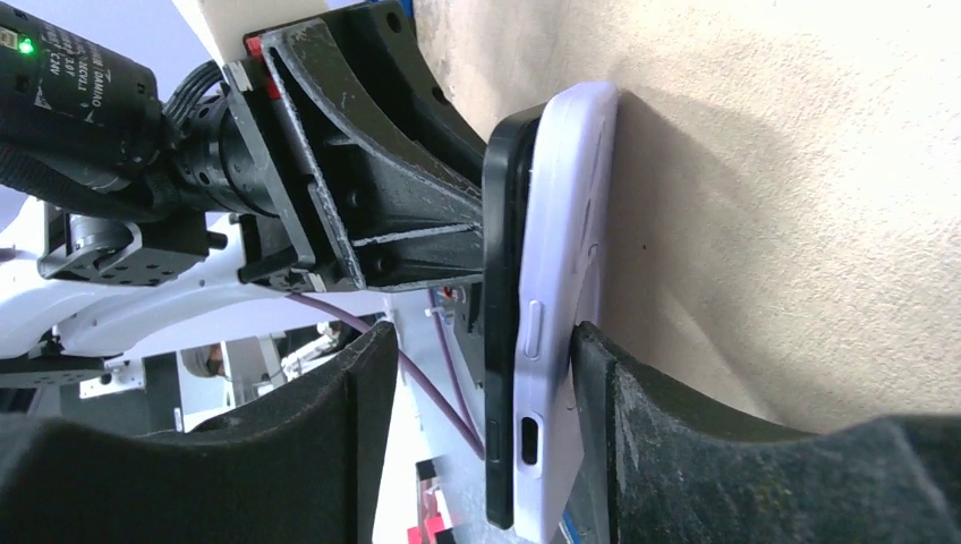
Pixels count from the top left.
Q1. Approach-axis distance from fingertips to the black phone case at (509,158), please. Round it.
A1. about 2 cm

